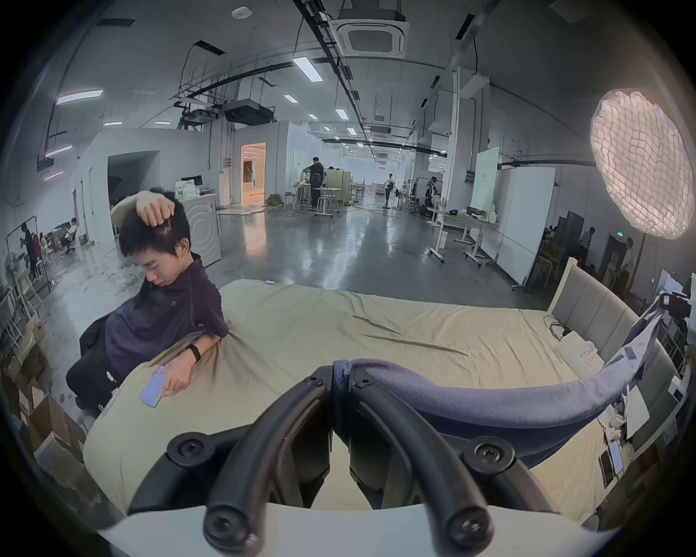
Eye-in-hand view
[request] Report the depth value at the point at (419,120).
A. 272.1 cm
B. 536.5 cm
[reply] B
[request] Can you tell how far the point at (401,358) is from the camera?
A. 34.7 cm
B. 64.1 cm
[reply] B
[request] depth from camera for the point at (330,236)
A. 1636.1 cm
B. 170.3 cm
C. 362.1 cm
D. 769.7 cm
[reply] C
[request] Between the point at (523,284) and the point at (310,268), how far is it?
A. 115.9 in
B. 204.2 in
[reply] A
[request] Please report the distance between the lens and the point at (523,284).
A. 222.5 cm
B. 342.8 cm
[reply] A
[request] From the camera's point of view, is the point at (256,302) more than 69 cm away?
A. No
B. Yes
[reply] B
